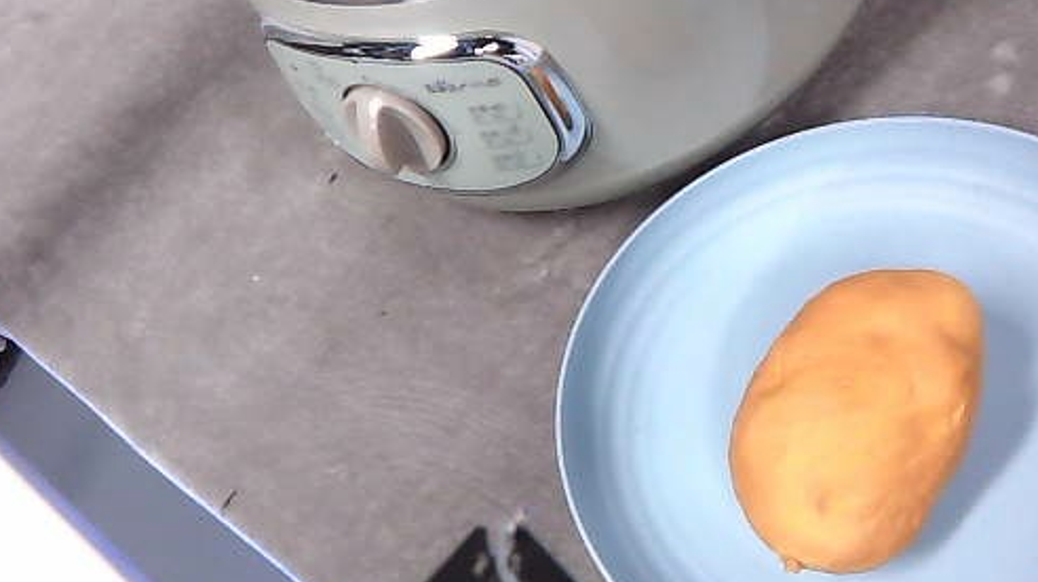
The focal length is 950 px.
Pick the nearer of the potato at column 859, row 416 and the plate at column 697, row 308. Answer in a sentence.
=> Between the plate at column 697, row 308 and the potato at column 859, row 416, the nearer to the camera turns out to be the potato.
